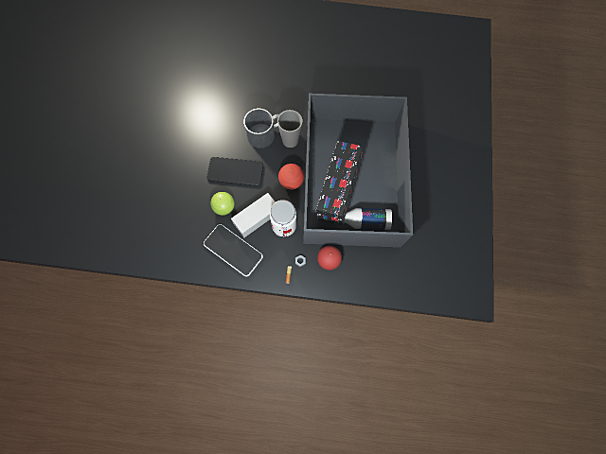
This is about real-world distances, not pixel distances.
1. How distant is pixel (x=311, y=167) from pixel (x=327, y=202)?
approx. 0.19 metres
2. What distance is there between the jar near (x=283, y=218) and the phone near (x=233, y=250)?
approx. 0.18 metres
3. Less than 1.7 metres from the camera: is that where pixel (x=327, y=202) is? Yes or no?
yes
